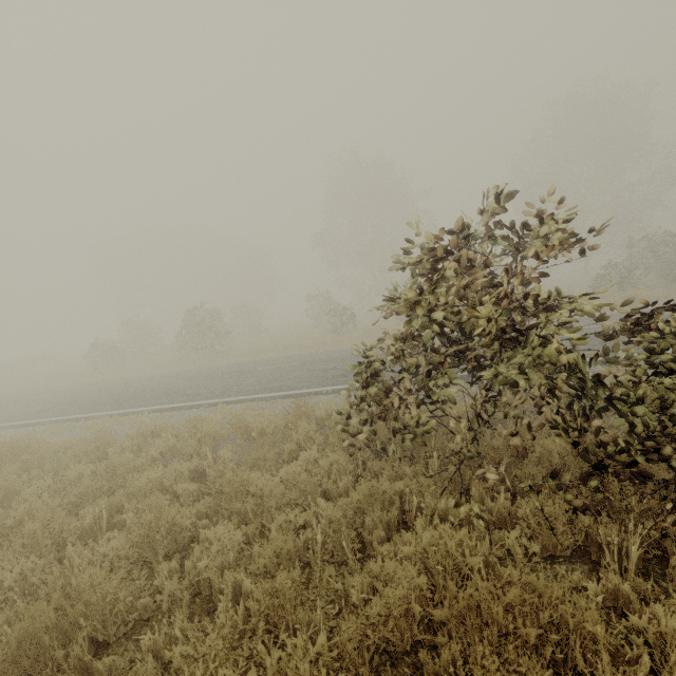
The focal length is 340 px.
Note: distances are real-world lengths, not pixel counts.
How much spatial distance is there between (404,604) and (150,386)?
14.0m

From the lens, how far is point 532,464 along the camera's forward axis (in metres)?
4.28

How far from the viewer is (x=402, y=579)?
276 centimetres

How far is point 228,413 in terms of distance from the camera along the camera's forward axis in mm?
9359

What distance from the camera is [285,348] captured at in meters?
21.7

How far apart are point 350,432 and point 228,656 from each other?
2.85 meters

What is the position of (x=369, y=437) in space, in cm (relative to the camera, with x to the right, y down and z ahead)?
(45, 145, 493)

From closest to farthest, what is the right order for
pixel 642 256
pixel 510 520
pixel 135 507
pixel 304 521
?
1. pixel 510 520
2. pixel 304 521
3. pixel 135 507
4. pixel 642 256

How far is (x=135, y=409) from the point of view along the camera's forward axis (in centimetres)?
1091

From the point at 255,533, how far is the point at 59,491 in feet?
14.8

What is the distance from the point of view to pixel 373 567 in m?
3.01

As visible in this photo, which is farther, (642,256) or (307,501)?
(642,256)

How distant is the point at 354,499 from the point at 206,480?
3429mm

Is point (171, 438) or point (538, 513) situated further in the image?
point (171, 438)

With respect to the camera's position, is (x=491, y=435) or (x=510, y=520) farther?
(x=491, y=435)

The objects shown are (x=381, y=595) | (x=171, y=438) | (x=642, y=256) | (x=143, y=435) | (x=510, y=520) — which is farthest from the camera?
(x=642, y=256)

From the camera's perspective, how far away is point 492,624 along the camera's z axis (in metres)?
2.58

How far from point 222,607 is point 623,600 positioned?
11.2 feet

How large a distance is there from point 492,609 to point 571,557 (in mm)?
1633

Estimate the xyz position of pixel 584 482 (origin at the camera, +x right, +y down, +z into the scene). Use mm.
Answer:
(2657, 1553, 3641)

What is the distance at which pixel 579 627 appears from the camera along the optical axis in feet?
7.58

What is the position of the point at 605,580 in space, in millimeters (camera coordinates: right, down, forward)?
(2236, 2024, 2822)
